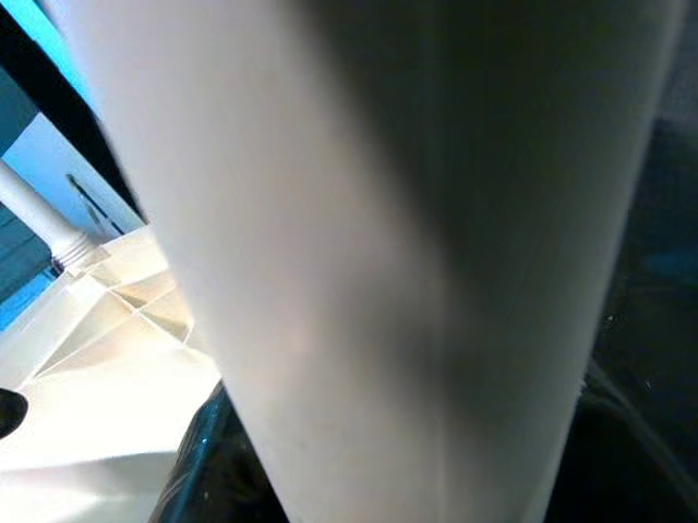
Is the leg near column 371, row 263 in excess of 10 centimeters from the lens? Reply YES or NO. NO
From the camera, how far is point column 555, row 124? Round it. 5 centimeters
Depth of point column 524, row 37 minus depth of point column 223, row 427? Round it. -2 centimeters
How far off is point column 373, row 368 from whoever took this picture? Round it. 5 centimeters
